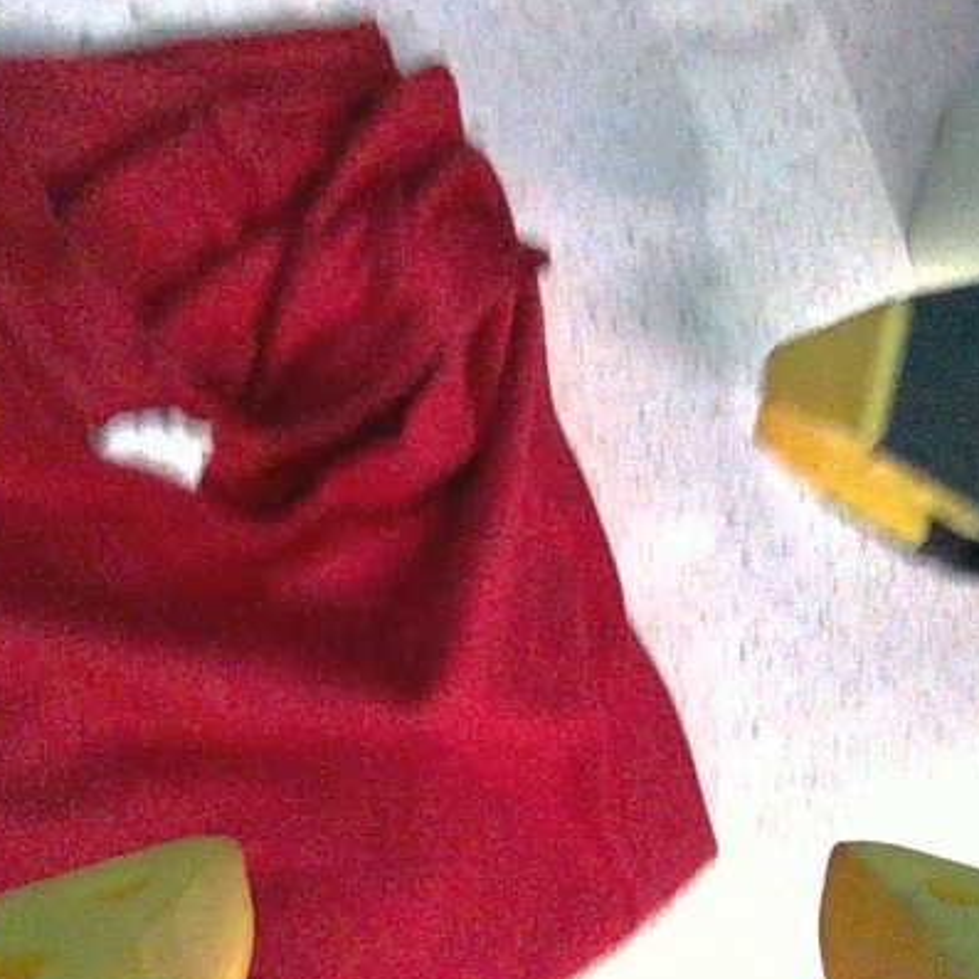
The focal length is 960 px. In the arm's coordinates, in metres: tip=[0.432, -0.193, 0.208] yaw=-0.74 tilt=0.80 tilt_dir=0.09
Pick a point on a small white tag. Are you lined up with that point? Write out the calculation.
Small white tag: at (159, 442)
Spot straight below the gripper: (132, 724)
Error right in the image ~ 0.000 m
Error up in the image ~ 0.069 m
Image right, in the arm's axes = (cos(yaw), sin(yaw)) = (cos(-0.74), sin(-0.74)) = (0.738, -0.674)
Image up, in the arm's axes = (-sin(yaw), cos(yaw)) = (0.674, 0.738)
Move = error right * image right + error up * image up = 0.000 * (0.738, -0.674) + 0.069 * (0.674, 0.738) = (0.047, 0.051) m
Target = tip + move = (0.432, -0.193) + (0.047, 0.051) = (0.479, -0.142) m
Length of the move = sqrt(0.047**2 + 0.051**2) = 0.069 m
Lined up (within 0.02 m)? 0.069 >= 0.02, so no
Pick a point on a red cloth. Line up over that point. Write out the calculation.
Red cloth: at (28, 659)
Spot straight below the gripper: (132, 724)
Error right in the image ~ -0.025 m
Error up in the image ~ 0.017 m
Image right, in the arm's axes = (cos(yaw), sin(yaw)) = (cos(-0.74), sin(-0.74)) = (0.738, -0.674)
Image up, in the arm's axes = (-sin(yaw), cos(yaw)) = (0.674, 0.738)
Move = error right * image right + error up * image up = -0.025 * (0.738, -0.674) + 0.017 * (0.674, 0.738) = (-0.007, 0.029) m
Target = tip + move = (0.432, -0.193) + (-0.007, 0.029) = (0.425, -0.164) m
Length of the move = sqrt((-0.007)**2 + 0.029**2) = 0.030 m
Already lined up (within 0.02 m)? 0.030 >= 0.02, so no
